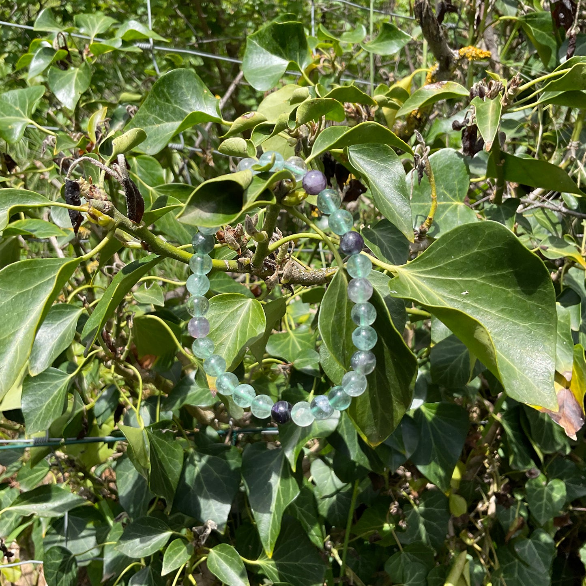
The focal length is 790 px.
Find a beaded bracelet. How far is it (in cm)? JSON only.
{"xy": [355, 294], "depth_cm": 24.2}
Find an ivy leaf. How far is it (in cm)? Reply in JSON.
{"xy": [498, 306], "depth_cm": 24.9}
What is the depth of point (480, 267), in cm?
25.2
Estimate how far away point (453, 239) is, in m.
0.256
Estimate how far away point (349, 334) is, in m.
0.250
